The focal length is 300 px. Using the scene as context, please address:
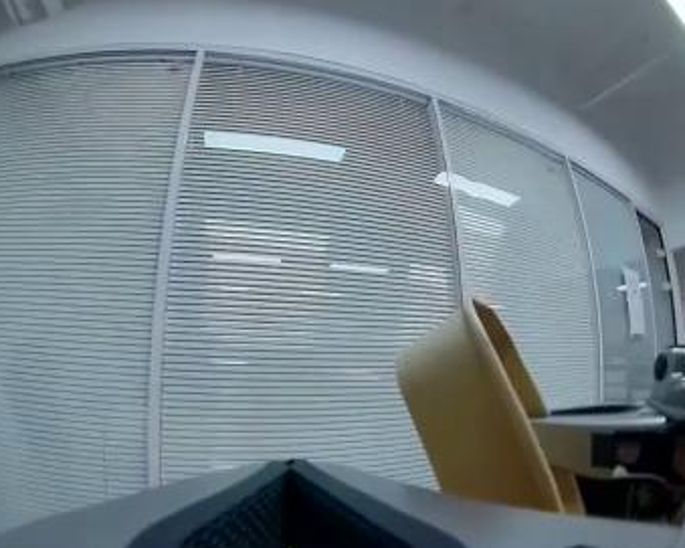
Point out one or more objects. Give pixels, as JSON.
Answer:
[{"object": "container", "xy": [494, 409]}]

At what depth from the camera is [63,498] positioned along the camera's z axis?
502 mm

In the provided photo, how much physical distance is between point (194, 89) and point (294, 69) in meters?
0.424

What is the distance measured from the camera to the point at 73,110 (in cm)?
80.4

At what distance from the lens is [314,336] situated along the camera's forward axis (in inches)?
36.15

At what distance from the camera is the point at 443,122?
141.0 centimetres

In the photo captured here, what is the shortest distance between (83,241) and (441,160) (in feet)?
4.588

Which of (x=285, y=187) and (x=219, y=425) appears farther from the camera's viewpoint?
(x=285, y=187)

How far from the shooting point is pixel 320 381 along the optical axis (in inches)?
35.03

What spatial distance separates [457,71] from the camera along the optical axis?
1.604 m

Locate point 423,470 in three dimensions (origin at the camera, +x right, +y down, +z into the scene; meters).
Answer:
(0.309, 0.675, 0.945)

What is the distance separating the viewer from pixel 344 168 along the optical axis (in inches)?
44.11

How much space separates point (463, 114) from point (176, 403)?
177.6 centimetres

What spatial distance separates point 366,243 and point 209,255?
1.730 feet

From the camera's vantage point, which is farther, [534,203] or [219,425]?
[534,203]

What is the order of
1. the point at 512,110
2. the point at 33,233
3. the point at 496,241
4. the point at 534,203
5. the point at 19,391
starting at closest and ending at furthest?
the point at 19,391
the point at 33,233
the point at 496,241
the point at 534,203
the point at 512,110

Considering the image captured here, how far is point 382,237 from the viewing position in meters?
1.102

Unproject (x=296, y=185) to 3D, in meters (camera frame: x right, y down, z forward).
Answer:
(-0.152, -0.307, 1.030)
